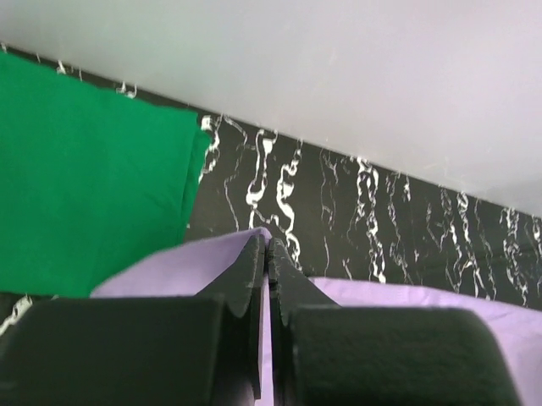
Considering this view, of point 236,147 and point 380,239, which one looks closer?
point 236,147

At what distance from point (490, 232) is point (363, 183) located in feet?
0.941

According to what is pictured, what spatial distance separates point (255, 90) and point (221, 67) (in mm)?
47

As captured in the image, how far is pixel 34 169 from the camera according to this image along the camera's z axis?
275 mm

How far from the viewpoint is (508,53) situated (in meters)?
0.294

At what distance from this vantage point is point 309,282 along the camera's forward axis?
94 mm

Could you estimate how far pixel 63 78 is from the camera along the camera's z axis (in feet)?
1.001

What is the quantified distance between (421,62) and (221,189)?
24.0cm

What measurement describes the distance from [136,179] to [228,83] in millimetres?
141

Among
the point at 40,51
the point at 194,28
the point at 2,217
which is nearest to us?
the point at 2,217

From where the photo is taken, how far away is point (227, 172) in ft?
1.263

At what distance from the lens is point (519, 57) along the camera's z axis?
0.298 m

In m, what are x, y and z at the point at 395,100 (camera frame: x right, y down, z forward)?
(0.136, -0.117, 0.363)

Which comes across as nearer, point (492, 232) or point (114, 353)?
point (114, 353)

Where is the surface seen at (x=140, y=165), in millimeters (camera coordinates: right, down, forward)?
(-126, -39, 315)

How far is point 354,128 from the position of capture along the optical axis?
420mm

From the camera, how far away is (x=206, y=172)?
37.3 cm
